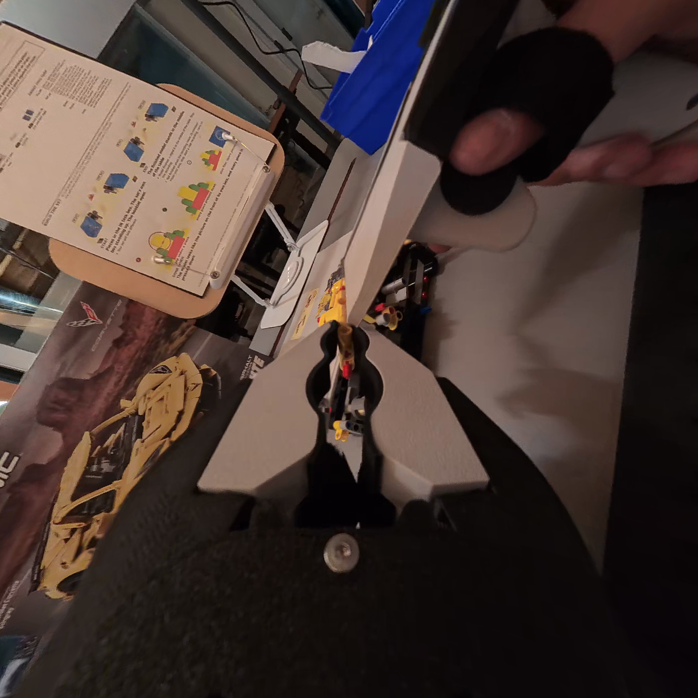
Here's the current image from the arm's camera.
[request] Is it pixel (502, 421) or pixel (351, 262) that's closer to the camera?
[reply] Of the two, pixel (502, 421) and pixel (351, 262), the one nearest the camera is pixel (351, 262).
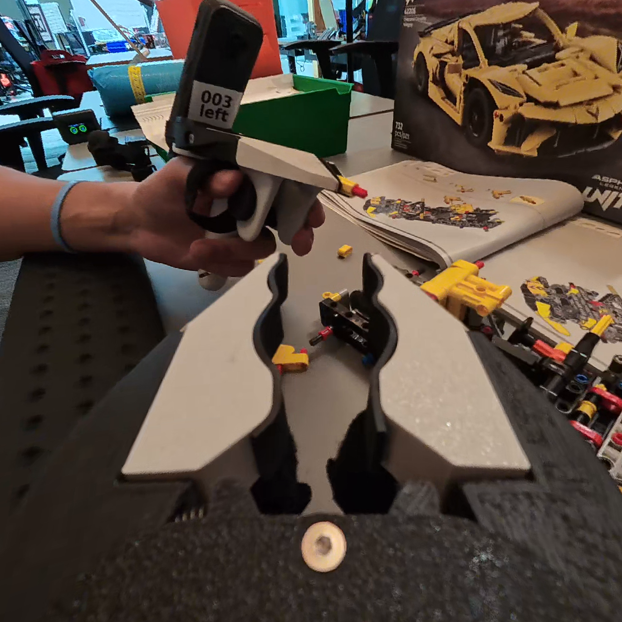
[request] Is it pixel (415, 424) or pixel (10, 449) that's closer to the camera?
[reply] Of the two, pixel (415, 424) and pixel (10, 449), the one nearest the camera is pixel (415, 424).
